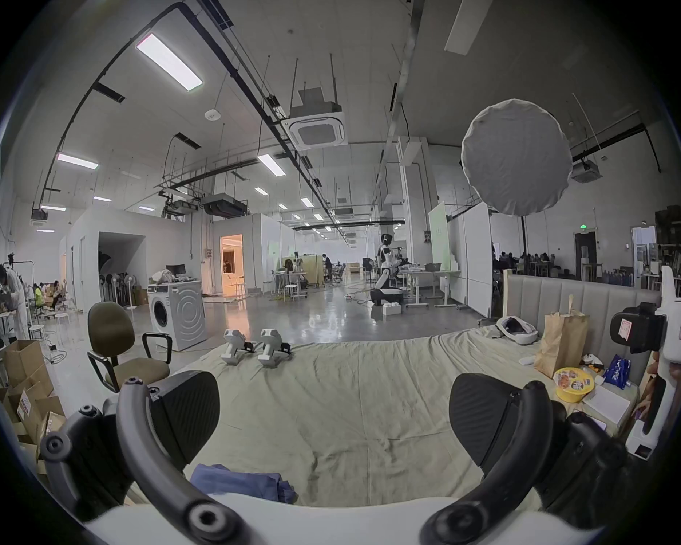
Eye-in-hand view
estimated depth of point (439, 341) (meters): 1.07
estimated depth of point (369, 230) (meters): 7.40
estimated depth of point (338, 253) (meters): 7.54
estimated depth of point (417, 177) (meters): 5.90
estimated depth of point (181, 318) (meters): 1.96
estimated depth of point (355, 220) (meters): 7.60
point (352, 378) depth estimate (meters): 0.78
